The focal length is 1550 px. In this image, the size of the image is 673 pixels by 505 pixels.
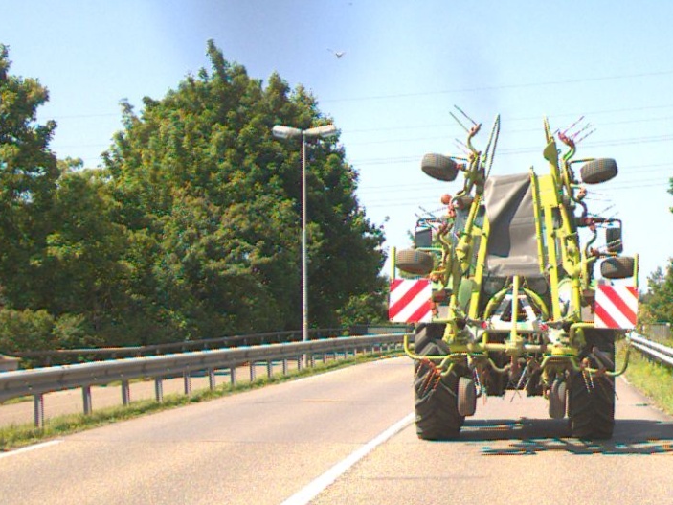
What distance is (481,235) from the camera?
52.2 ft

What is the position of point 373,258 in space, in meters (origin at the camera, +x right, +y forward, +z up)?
(1.71, 71.60, -0.24)

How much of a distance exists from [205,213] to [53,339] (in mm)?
13864

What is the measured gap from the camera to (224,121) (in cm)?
6708

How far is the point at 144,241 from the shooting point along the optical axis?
49.6 m

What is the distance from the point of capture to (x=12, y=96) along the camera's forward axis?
4386 centimetres

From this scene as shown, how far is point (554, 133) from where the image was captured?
16.0 meters

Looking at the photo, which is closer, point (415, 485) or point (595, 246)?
point (415, 485)

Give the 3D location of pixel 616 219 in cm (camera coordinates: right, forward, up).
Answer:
(347, 1900, 39)

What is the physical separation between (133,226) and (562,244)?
122 feet

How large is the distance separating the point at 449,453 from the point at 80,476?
3.92m

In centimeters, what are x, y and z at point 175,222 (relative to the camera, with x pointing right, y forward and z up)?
(-558, 5555, 98)

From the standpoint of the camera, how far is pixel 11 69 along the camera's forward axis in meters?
43.8

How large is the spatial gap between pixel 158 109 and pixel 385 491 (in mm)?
59326

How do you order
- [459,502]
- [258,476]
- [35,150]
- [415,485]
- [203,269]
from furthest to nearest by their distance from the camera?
[203,269] → [35,150] → [258,476] → [415,485] → [459,502]

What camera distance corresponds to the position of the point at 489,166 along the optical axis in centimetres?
1674

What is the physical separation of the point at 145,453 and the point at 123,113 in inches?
1891

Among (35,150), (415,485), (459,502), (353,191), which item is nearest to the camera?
(459,502)

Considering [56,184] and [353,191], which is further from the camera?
[353,191]

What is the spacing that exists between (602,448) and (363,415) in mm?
6775

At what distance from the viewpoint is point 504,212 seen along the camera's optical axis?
49.6 ft

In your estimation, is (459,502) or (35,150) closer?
(459,502)

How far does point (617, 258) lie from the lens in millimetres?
15658
